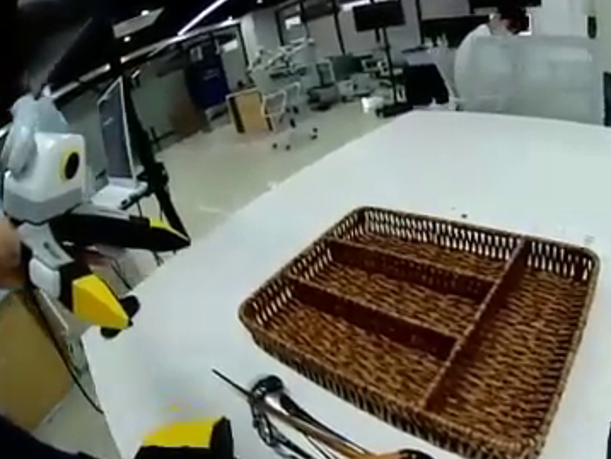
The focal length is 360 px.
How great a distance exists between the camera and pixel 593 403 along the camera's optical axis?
0.686 feet

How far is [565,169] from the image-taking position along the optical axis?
0.553 m

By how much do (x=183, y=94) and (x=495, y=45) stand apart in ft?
20.377

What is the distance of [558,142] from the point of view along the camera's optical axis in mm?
664

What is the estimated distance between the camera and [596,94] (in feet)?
2.349

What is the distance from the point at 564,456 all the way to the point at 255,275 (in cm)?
48.9

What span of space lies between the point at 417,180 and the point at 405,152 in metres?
0.174

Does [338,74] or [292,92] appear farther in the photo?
[338,74]

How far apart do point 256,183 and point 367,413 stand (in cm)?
305.2

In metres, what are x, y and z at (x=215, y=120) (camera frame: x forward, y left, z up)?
(6.402, 1.761, 2.005)

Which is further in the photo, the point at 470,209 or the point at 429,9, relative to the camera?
the point at 429,9

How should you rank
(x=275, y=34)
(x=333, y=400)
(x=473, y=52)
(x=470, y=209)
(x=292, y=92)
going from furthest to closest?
1. (x=275, y=34)
2. (x=292, y=92)
3. (x=473, y=52)
4. (x=470, y=209)
5. (x=333, y=400)

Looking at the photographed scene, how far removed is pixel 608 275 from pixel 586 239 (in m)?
0.081

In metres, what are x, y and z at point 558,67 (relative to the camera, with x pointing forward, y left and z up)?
(0.783, -0.689, 0.508)

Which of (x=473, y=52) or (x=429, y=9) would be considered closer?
(x=473, y=52)

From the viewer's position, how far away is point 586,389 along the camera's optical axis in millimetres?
223

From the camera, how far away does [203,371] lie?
16.91 inches

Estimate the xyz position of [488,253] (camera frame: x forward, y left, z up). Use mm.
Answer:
(406, -227, -28)

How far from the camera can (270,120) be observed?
4.483 m

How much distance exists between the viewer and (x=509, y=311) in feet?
1.079

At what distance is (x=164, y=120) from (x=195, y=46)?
144.4 cm

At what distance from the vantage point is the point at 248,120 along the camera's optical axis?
4974mm

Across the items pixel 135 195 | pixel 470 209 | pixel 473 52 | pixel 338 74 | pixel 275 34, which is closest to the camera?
pixel 470 209
